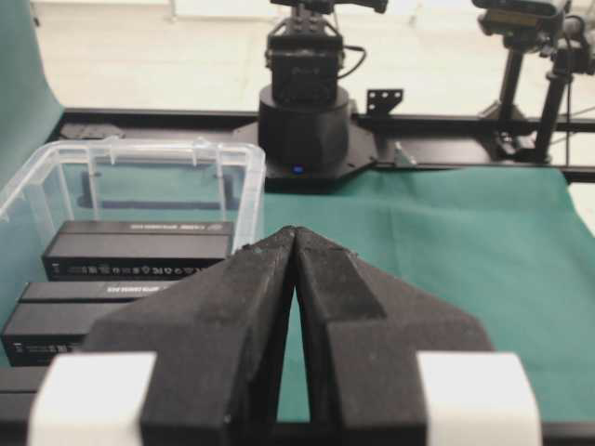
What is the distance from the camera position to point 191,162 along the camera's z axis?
1.689ft

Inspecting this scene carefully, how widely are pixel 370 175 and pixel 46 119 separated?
0.484 m

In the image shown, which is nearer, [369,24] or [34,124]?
[34,124]

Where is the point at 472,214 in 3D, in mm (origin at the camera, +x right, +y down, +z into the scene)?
(221, -5, 709)

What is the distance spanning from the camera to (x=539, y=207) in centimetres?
71.4

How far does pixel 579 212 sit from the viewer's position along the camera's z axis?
72.3 centimetres

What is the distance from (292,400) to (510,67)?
58.3cm

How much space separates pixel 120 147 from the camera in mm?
511

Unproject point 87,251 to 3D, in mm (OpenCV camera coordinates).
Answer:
(-158, 26, 465)

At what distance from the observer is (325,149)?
76.1 centimetres

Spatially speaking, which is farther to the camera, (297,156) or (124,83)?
(124,83)

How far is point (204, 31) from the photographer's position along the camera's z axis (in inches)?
141.75

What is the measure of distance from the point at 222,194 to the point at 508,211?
37.3 cm

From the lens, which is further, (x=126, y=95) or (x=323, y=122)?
(x=126, y=95)

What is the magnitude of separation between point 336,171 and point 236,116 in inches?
9.50

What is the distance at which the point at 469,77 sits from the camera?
9.507 feet

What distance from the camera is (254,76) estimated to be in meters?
2.948

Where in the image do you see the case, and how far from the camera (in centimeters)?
(244, 186), 47.9 centimeters
